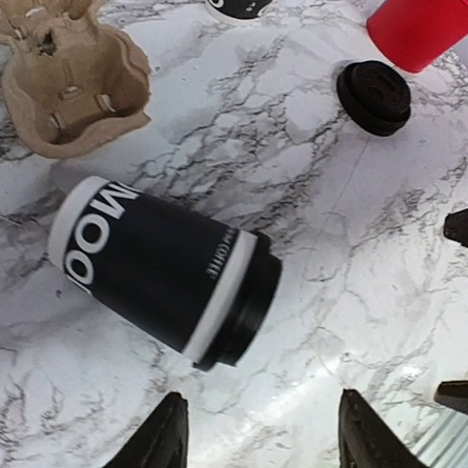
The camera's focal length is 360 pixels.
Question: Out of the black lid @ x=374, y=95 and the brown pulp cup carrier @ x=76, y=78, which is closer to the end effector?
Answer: The brown pulp cup carrier

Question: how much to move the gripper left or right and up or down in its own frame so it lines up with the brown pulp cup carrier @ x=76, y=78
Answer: Left by 14.5 cm / up by 9.1 cm

